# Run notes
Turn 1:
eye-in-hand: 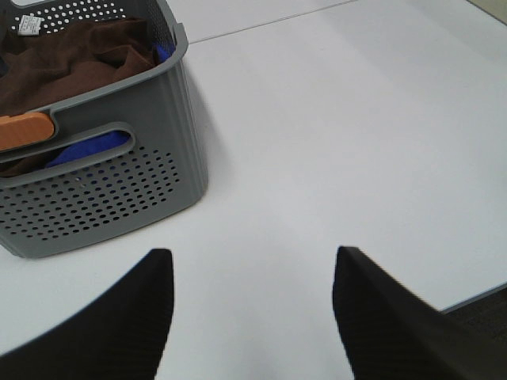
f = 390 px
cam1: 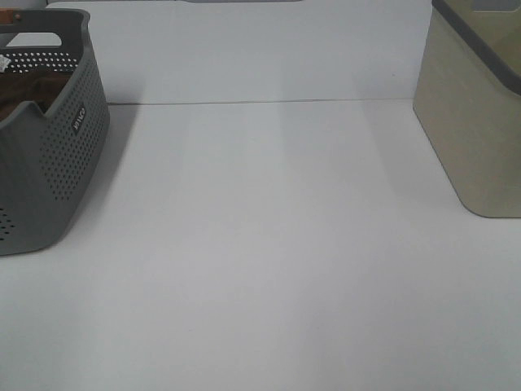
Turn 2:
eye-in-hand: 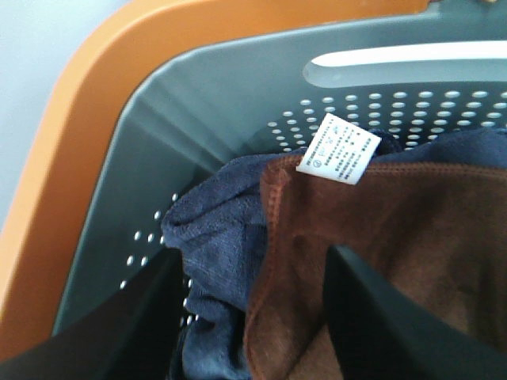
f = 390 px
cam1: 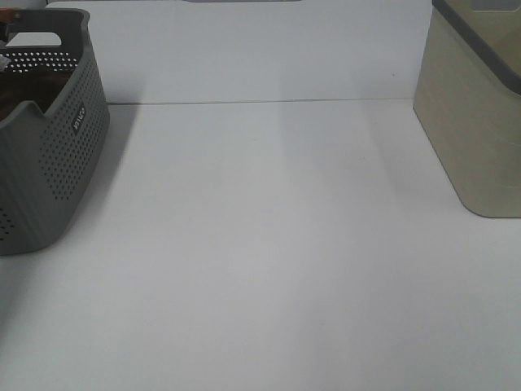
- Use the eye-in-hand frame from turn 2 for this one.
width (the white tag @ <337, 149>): 2.8 cm.
